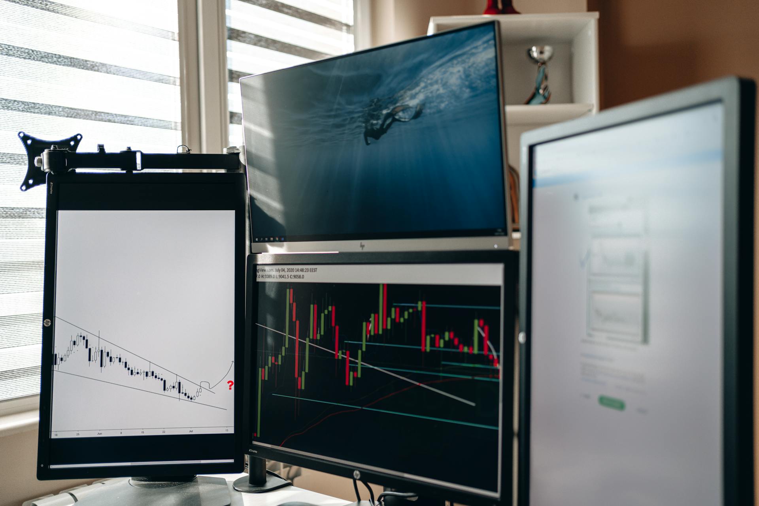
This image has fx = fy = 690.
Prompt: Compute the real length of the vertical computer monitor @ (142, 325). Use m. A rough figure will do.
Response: roughly 0.5 m

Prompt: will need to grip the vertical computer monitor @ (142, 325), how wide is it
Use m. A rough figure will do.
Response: roughly 0.4 m

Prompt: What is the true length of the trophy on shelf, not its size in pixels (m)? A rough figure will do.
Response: roughly 0.2 m

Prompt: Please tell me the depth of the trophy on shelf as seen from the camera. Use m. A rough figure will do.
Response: roughly 2.2 m

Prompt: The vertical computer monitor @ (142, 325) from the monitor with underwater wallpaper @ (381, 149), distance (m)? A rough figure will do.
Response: roughly 0.5 m

